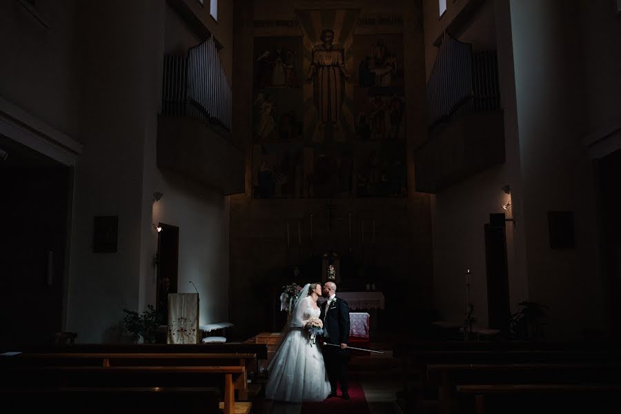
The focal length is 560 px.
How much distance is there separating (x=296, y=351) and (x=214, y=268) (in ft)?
21.8

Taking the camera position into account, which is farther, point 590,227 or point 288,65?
point 288,65

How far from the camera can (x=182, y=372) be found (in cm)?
470

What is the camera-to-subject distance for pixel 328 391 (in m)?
7.53

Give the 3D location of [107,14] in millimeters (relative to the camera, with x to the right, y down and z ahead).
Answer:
(-3757, -3553, 10367)

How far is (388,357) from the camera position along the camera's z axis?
10.2 m

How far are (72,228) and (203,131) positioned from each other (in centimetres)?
303

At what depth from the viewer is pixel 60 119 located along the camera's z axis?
9555 millimetres

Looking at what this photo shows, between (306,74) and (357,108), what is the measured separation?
1.69m

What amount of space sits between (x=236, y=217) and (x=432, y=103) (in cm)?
582

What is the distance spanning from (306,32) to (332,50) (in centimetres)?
89

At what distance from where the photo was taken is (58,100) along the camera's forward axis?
955cm

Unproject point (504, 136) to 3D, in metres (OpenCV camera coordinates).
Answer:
(3.48, -1.27, 10.04)

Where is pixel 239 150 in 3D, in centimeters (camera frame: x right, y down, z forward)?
(-175, -140, 1375)

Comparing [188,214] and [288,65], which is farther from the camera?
[288,65]

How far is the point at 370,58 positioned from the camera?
1535cm

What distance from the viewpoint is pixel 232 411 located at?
475 centimetres

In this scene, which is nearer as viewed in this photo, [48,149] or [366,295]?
[48,149]

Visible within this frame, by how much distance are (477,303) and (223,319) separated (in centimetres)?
620

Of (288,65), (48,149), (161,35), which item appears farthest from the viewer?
(288,65)

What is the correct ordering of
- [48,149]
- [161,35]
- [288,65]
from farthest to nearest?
[288,65] → [161,35] → [48,149]

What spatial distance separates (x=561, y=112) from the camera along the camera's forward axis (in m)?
9.72

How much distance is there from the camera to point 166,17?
11.7 meters
